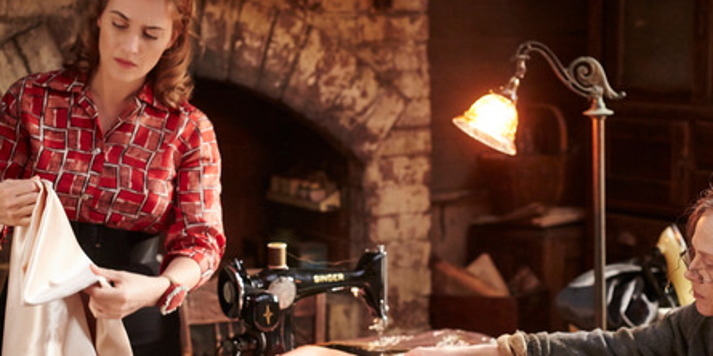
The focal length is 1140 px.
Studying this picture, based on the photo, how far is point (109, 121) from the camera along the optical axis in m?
2.54

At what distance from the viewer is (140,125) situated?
8.31 ft

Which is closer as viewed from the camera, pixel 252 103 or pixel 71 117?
pixel 71 117

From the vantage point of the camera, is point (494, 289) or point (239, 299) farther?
point (494, 289)

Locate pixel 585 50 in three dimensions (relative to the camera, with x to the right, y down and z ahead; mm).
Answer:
(1180, -656, 5911)

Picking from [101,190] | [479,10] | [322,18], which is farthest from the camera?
[479,10]

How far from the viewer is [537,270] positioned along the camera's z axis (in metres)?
5.44

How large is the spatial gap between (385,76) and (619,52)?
133cm

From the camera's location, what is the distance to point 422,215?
5.12 m

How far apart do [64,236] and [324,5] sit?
8.83ft

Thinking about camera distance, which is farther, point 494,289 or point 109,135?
point 494,289

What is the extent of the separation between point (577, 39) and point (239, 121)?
1.88 m

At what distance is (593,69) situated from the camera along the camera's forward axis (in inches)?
122

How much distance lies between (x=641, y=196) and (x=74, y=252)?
3.84m

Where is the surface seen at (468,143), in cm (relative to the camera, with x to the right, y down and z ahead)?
(55, -17, 566)

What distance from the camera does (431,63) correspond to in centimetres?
549

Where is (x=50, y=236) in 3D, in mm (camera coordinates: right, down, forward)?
(-578, 111, 2158)

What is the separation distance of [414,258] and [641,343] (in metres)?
2.76

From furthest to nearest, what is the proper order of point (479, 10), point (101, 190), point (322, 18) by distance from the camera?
point (479, 10) → point (322, 18) → point (101, 190)

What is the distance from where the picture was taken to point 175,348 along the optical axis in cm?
266

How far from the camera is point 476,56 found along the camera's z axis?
562 centimetres

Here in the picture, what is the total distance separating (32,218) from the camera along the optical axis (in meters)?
2.18

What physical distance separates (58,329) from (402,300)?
3.06 m
